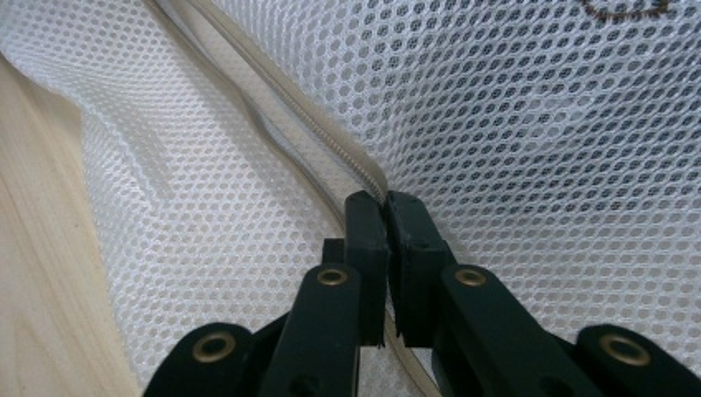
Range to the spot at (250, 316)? 93 mm
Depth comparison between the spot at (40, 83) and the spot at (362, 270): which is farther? The spot at (40, 83)
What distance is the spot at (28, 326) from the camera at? 130 mm
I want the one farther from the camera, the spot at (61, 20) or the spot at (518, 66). The spot at (61, 20)
